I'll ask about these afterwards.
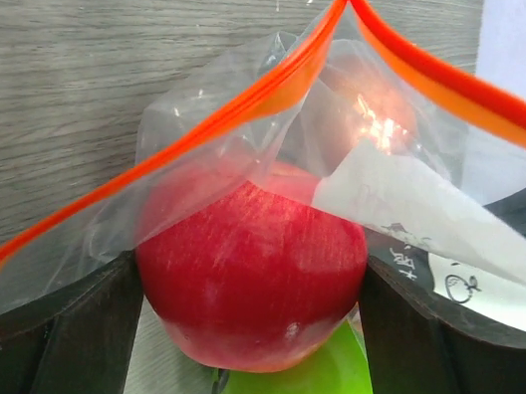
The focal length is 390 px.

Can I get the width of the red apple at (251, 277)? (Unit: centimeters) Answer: I'd say 7.0 cm.
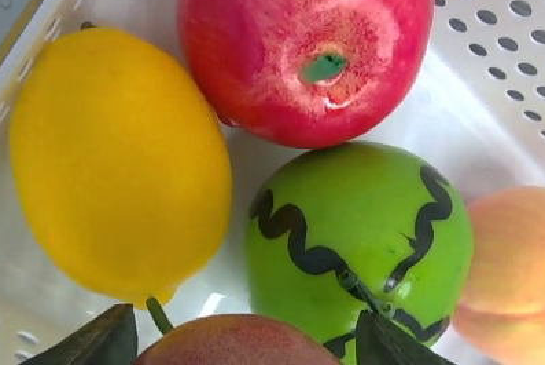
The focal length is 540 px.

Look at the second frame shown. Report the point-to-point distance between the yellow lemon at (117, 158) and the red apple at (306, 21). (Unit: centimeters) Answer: About 6.2 cm.
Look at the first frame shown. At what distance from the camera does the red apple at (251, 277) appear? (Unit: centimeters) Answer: Close to 11.2 cm.
